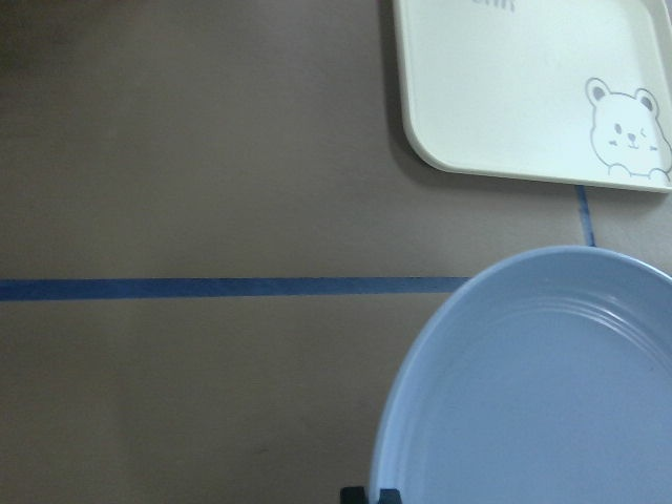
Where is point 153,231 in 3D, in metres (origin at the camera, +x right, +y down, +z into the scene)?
(-0.097, -0.012, 0.258)

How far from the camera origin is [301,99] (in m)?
0.31

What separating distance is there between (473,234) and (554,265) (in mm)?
132

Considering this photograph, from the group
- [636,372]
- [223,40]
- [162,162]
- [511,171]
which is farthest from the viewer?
[511,171]

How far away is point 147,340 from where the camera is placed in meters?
0.24

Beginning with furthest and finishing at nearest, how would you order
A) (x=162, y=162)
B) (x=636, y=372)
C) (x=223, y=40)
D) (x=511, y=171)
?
(x=511, y=171) > (x=223, y=40) > (x=162, y=162) > (x=636, y=372)

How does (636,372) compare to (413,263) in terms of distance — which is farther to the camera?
(413,263)

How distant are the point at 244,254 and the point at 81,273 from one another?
0.08 metres

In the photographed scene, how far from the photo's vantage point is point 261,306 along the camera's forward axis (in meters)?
0.27

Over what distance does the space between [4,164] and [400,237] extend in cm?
22.1

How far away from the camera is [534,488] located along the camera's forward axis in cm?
20.0

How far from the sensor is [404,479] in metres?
0.18

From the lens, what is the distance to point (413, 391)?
7.26 inches

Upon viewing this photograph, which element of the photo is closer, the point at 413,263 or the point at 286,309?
the point at 286,309

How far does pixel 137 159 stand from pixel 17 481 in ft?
0.53

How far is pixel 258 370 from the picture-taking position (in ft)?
0.86

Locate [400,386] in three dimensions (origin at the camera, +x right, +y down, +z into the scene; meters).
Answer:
(0.023, 0.048, 0.178)

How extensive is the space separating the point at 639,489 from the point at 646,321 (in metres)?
0.07

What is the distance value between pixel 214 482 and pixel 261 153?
181mm

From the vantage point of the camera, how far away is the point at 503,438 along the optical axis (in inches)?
7.93

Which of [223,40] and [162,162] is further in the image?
[223,40]

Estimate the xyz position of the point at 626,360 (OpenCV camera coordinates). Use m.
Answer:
(0.134, 0.049, 0.226)

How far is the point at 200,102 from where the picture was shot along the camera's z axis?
0.934 ft
